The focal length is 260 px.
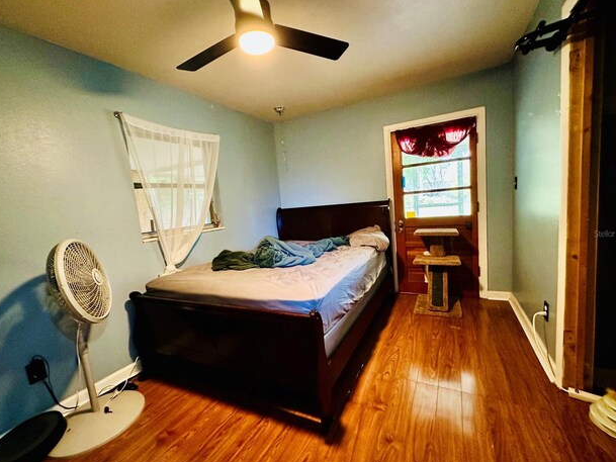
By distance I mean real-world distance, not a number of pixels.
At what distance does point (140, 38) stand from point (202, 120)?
3.29 ft

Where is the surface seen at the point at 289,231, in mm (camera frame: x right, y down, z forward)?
(-266, 0, 3821)

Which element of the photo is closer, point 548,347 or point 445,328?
point 548,347

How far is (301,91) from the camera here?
2851 millimetres

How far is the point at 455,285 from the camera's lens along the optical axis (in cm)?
309

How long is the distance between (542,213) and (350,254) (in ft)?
4.52

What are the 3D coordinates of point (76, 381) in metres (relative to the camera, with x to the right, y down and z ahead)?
(-1.58, 1.03, 1.78)

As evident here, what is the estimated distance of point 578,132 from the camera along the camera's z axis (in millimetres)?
1314

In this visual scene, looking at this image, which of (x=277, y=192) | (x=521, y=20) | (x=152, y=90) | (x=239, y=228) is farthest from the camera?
(x=277, y=192)

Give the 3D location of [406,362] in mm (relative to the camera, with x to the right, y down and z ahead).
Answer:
(731, 980, 1940)

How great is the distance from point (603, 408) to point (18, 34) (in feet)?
12.8

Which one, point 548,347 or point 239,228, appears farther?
point 239,228

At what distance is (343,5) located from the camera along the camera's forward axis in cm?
165

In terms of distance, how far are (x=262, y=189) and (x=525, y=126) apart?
2829mm

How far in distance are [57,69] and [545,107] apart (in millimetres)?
3211

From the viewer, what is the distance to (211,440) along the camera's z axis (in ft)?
4.68

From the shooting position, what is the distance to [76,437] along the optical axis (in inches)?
59.2

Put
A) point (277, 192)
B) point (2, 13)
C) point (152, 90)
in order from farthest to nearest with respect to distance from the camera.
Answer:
point (277, 192) → point (152, 90) → point (2, 13)

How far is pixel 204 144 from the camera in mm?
2737

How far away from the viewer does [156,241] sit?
2.31 m

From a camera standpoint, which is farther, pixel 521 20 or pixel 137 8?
pixel 521 20

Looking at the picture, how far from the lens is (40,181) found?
169 cm

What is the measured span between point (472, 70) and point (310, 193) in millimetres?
2269
